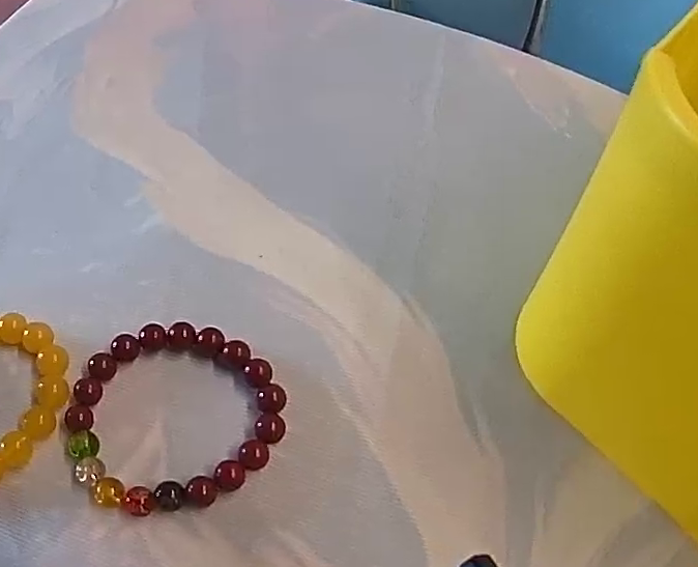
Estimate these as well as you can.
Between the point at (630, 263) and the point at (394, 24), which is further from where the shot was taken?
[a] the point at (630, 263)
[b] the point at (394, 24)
b
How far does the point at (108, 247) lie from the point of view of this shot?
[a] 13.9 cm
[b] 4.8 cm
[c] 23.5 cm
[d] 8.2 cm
c
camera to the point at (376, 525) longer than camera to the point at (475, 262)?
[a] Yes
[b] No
b
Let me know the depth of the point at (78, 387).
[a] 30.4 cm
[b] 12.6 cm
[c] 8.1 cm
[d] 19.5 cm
d
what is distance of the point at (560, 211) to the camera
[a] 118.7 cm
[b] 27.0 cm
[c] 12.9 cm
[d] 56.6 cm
b
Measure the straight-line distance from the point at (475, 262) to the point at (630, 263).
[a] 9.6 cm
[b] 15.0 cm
a
